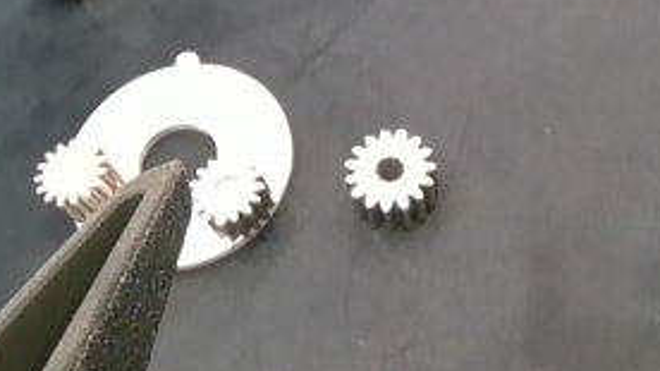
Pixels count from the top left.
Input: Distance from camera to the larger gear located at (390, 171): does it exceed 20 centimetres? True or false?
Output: true
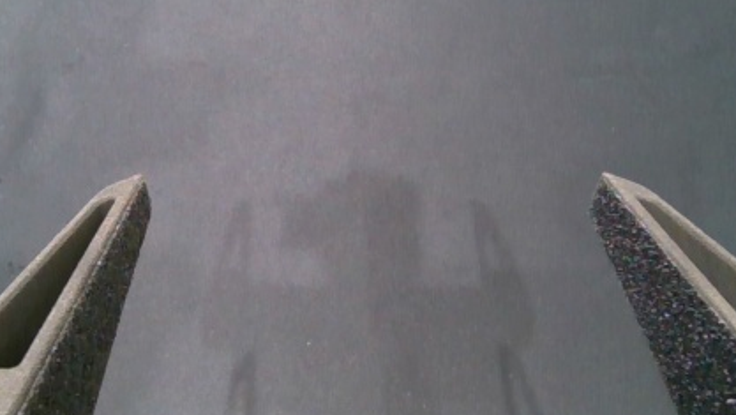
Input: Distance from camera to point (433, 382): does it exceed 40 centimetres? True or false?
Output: false
